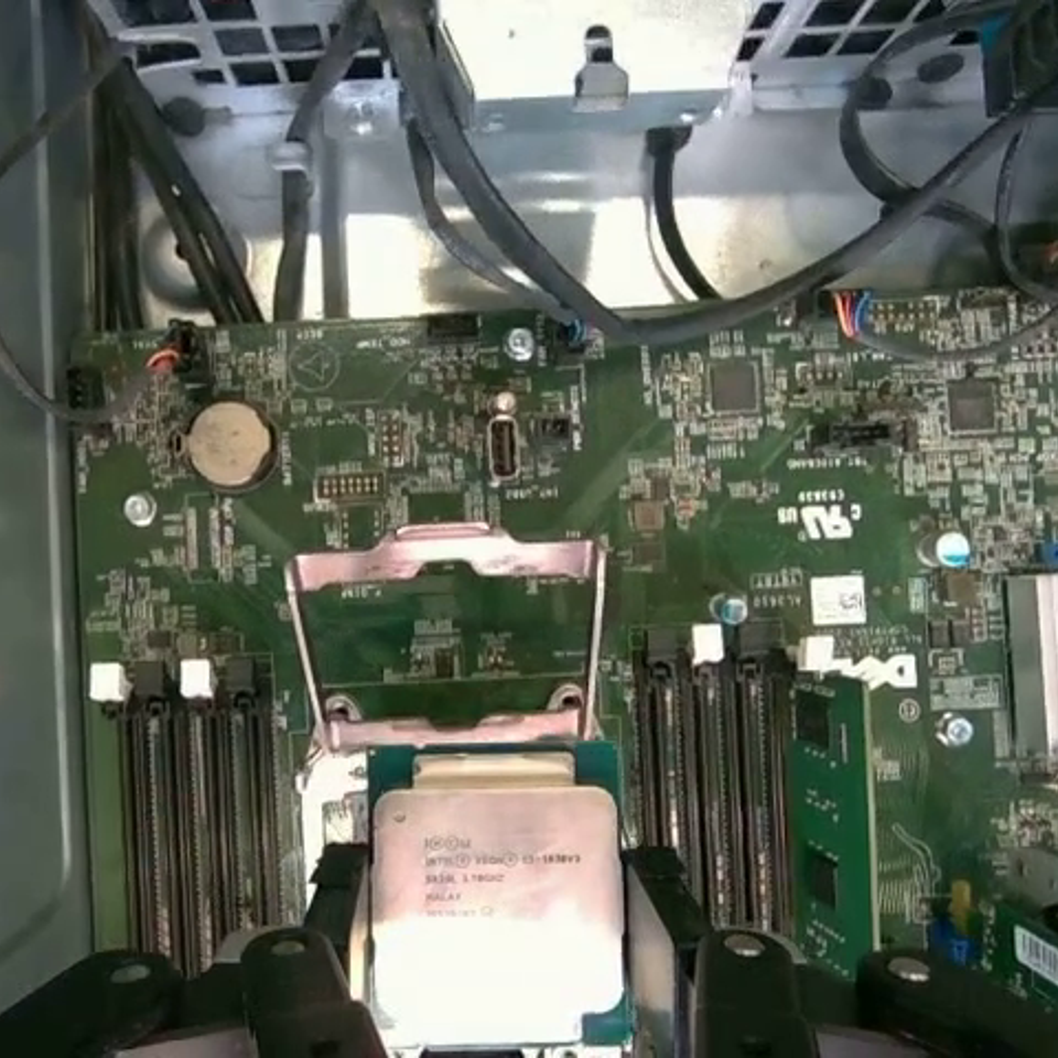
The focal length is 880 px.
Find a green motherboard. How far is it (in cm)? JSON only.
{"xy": [829, 523], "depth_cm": 21.2}
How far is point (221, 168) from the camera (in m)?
0.234
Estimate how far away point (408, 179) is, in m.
0.230
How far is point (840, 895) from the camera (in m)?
0.185
